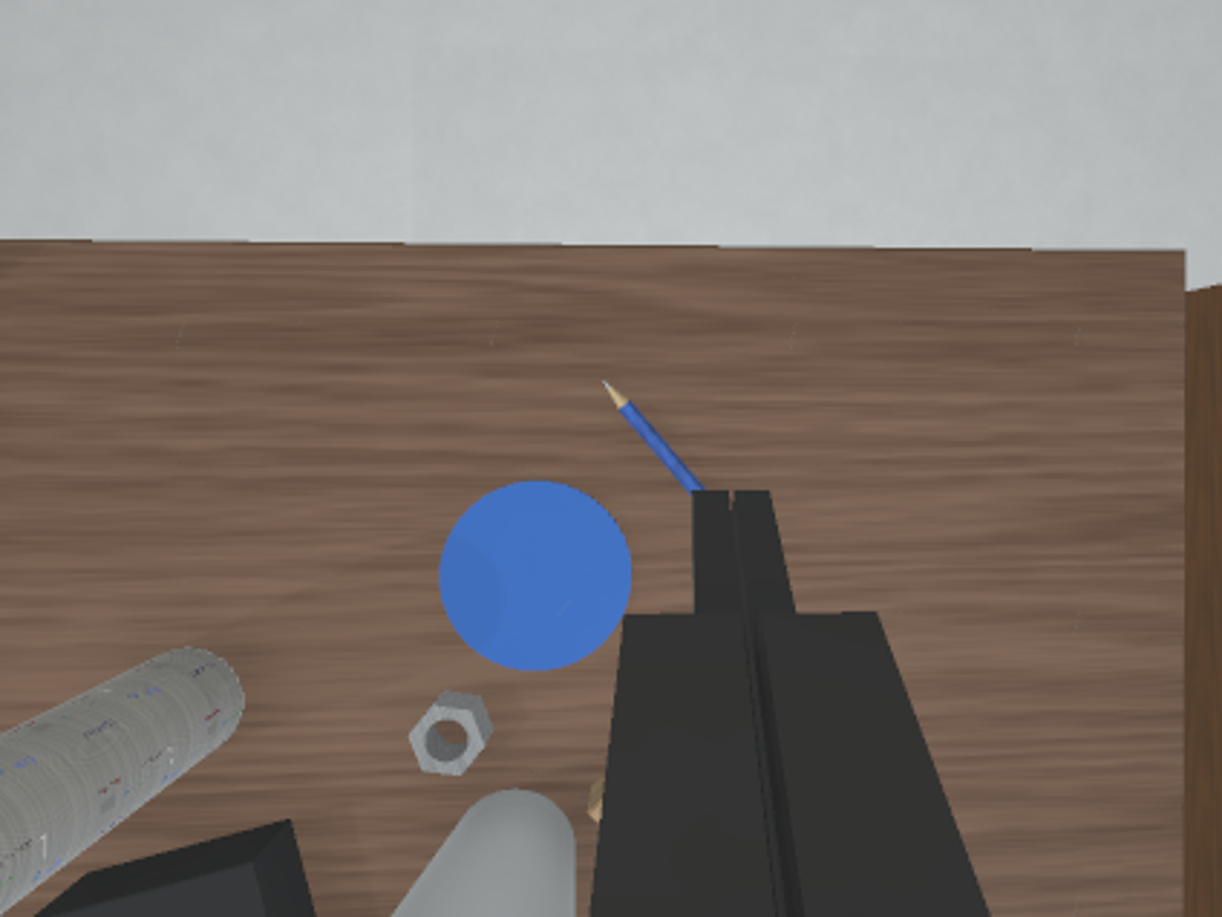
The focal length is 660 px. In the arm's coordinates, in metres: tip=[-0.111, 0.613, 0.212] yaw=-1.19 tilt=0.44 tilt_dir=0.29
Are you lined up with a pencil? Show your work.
Pencil: pixel (655, 442)
Where the gripper would land: (689, 458)
Gap right in the image ≈ -0.017 m
Gap up in the image ≈ 0.009 m
Image right, in the arm's axes = (cos(yaw), sin(yaw)) = (cos(-1.19), sin(-1.19)) = (0.372, -0.928)
Image up, in the arm's axes = (-sin(yaw), cos(yaw)) = (0.928, 0.372)
Move = gap right × image right + gap up × image up = -0.017 × (0.372, -0.928) + 0.009 × (0.928, 0.372) = (0.002, 0.019) m
Goal = tip + move = (-0.111, 0.613) + (0.002, 0.019) = (-0.109, 0.632) m
Length of the move = √(0.002² + 0.019²) = 0.019 m
Lined up (within 0.02 m)? 0.019 < 0.02, so yes
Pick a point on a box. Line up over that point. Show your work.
Box: pixel (188, 909)
Where the gripper would land: (689, 458)
Gap right in the image ≈ -0.229 m
Gap up in the image ≈ -0.197 m
Image right, in the arm's axes = (cos(yaw), sin(yaw)) = (cos(-1.19), sin(-1.19)) = (0.372, -0.928)
Image up, in the arm's axes = (-sin(yaw), cos(yaw)) = (0.928, 0.372)
Move = gap right × image right + gap up × image up = -0.229 × (0.372, -0.928) + (-0.197) × (0.928, 0.372) = (-0.268, 0.139) m
Goal = tip + move = (-0.111, 0.613) + (-0.268, 0.139) = (-0.379, 0.752) m
Length of the move = √((-0.268)² + 0.139²) = 0.302 m
Lined up to begin with (within 0.02 m)? 0.302 ≥ 0.02, so no
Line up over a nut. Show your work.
Nut: pixel (445, 751)
Where the gripper would land: (689, 458)
Gap right in the image ≈ -0.123 m
Gap up in the image ≈ -0.143 m
Image right, in the arm's axes = (cos(yaw), sin(yaw)) = (cos(-1.19), sin(-1.19)) = (0.372, -0.928)
Image up, in the arm's axes = (-sin(yaw), cos(yaw)) = (0.928, 0.372)
Move = gap right × image right + gap up × image up = -0.123 × (0.372, -0.928) + (-0.143) × (0.928, 0.372) = (-0.178, 0.061) m
Goal = tip + move = (-0.111, 0.613) + (-0.178, 0.061) = (-0.289, 0.674) m
Length of the move = √((-0.178)² + 0.061²) = 0.188 m
Lined up to begin with (within 0.02 m)? 0.188 ≥ 0.02, so no
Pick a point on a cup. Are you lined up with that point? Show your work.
Cup: pixel (491, 892)
Where the gripper would land: (689, 458)
Gap right in the image ≈ -0.081 m
Gap up in the image ≈ -0.158 m
Image right, in the arm's axes = (cos(yaw), sin(yaw)) = (cos(-1.19), sin(-1.19)) = (0.372, -0.928)
Image up, in the arm's axes = (-sin(yaw), cos(yaw)) = (0.928, 0.372)
Move = gap right × image right + gap up × image up = -0.081 × (0.372, -0.928) + (-0.158) × (0.928, 0.372) = (-0.177, 0.016) m
Goal = tip + move = (-0.111, 0.613) + (-0.177, 0.016) = (-0.288, 0.629) m
Length of the move = √((-0.177)² + 0.016²) = 0.178 m
Lined up (within 0.02 m)? 0.178 ≥ 0.02, so no
